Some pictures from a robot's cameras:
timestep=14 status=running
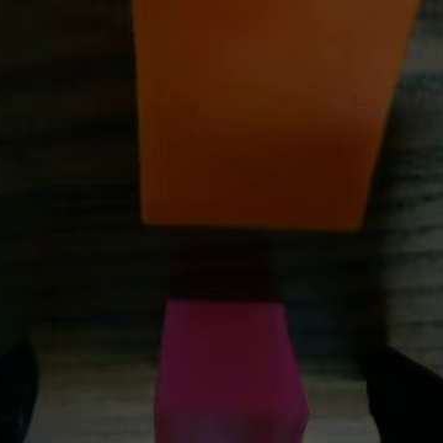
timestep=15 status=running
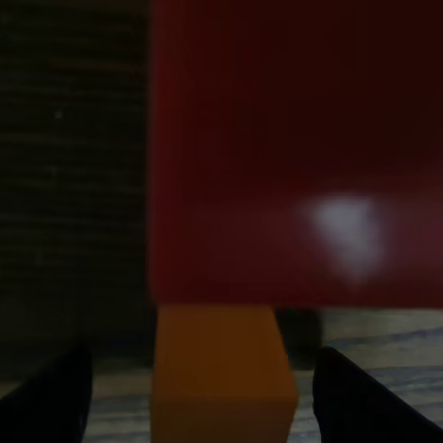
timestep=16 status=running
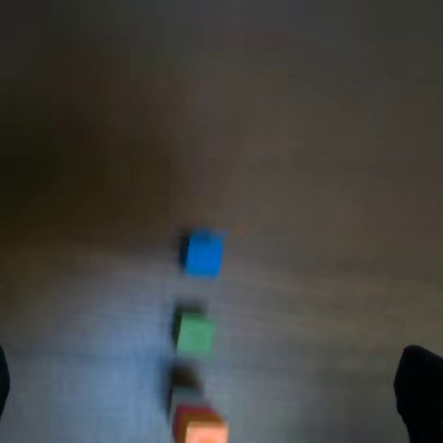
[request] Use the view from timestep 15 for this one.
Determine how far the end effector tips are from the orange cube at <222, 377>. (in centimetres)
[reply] 2.9 cm
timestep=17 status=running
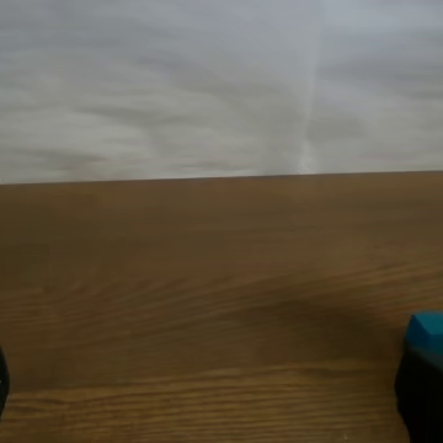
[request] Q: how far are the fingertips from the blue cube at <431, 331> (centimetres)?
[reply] 29.6 cm
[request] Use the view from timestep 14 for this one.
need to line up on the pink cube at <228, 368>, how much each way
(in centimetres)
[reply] 0.6 cm to the right, 2.2 cm up
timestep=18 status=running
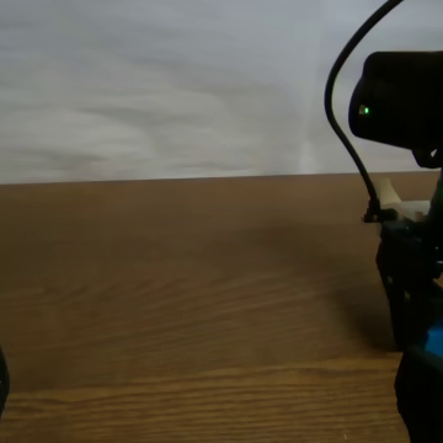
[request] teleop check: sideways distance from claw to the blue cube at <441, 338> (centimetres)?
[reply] 17.7 cm to the right
